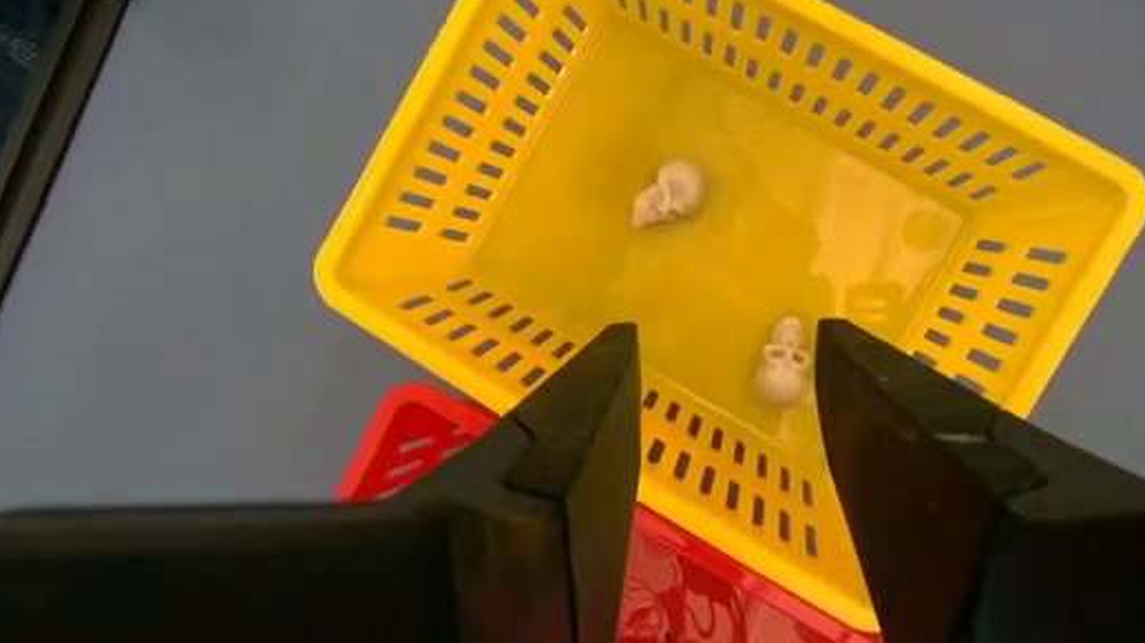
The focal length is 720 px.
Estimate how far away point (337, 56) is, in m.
0.235
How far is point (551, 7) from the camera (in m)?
0.188
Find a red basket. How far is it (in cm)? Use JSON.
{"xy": [699, 599], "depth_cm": 21.1}
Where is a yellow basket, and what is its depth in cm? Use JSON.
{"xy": [916, 213], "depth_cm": 20.7}
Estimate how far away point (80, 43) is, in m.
0.237
